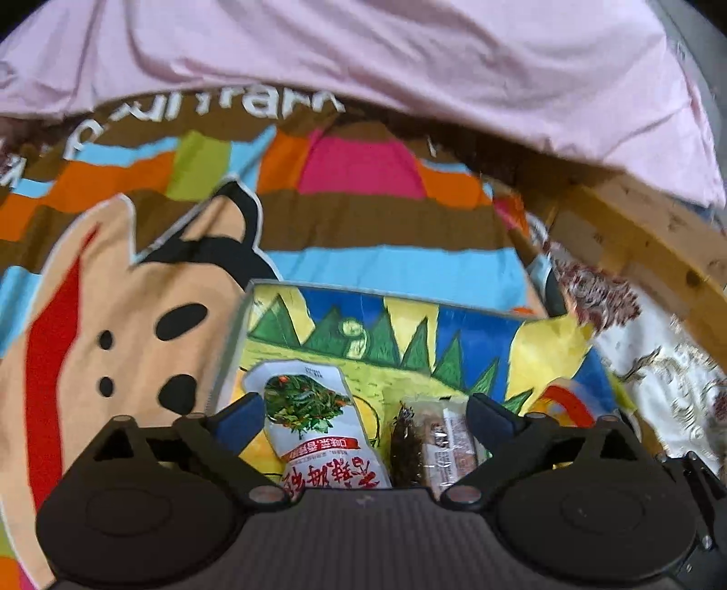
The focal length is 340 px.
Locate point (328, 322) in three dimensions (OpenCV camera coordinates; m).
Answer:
(-0.033, 0.006, 0.296)

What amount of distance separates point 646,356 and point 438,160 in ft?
1.25

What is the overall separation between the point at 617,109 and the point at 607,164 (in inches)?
4.27

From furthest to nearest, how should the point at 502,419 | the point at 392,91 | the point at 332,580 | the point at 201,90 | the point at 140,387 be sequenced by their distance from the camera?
the point at 392,91
the point at 201,90
the point at 140,387
the point at 502,419
the point at 332,580

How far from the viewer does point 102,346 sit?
189 millimetres

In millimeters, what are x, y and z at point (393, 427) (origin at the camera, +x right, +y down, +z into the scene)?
(20, 82, 235)

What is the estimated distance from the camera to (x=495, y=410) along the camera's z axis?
0.363 ft

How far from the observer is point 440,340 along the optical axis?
0.31m

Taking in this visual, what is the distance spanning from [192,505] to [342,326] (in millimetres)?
246

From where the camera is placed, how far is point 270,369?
23.3 cm

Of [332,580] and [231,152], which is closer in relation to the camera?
[332,580]

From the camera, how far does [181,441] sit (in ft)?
0.25

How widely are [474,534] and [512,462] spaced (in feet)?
0.08

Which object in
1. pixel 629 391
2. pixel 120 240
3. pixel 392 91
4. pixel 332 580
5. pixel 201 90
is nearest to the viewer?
pixel 332 580

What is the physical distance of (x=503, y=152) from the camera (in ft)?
2.08

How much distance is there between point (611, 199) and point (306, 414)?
1.928ft

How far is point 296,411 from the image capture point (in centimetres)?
21.2

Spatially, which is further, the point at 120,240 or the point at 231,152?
the point at 231,152

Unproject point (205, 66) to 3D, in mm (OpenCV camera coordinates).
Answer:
(-212, -329, 316)

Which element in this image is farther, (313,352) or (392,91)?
(392,91)

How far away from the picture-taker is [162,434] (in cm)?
7.8

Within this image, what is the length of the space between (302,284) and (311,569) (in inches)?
10.33

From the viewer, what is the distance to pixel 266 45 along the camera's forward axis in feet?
1.11
